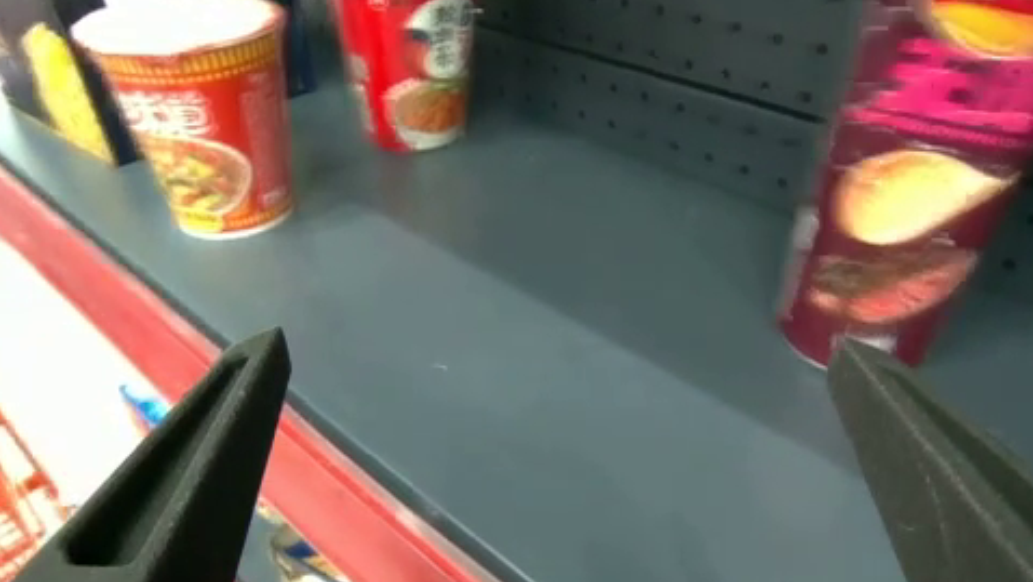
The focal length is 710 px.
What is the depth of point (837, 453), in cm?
27.7
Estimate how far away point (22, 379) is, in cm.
153.2
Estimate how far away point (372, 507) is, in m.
0.257
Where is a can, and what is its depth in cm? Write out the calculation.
Location: (403, 22)
Endpoints: (346, 69), (467, 69)
Apparent size = 467 - 346 = 121 px
Real size ~ 7.5 cm
Depth = focal length * real size / apparent size = 710 * 7.5 / 121 = 44.0 cm
